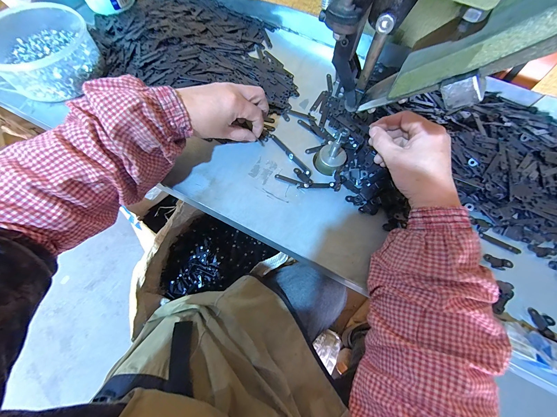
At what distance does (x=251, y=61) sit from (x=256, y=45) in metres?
0.052

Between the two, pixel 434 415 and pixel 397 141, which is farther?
pixel 397 141

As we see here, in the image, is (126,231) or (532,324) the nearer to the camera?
(532,324)

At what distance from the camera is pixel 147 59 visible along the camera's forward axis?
16.44 inches

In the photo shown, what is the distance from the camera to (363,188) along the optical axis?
344 mm

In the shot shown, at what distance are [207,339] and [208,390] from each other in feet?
0.255

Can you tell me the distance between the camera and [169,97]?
0.276 metres

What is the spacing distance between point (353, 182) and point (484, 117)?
0.827 feet

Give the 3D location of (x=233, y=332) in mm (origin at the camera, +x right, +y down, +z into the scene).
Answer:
(-79, 219, 421)

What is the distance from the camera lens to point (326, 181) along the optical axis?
349mm

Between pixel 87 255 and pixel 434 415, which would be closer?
pixel 434 415

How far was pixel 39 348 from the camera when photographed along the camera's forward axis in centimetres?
95.8

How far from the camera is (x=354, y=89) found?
0.799ft

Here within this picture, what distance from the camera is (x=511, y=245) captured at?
0.318m

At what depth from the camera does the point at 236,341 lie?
16.25 inches

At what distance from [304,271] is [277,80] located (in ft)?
1.200

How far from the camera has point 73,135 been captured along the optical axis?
0.247 m

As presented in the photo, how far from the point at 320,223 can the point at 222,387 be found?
0.904ft

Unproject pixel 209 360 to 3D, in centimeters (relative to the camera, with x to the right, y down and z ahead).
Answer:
(-11.1, 24.4, 38.0)

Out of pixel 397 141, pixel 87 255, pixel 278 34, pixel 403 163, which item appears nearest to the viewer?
pixel 403 163

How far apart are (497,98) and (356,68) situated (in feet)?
1.080

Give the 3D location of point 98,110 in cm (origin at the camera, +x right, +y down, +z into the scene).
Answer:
(-18.3, -10.0, 24.2)

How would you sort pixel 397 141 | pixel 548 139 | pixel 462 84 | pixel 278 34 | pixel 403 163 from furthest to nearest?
pixel 278 34 > pixel 548 139 > pixel 397 141 > pixel 403 163 > pixel 462 84
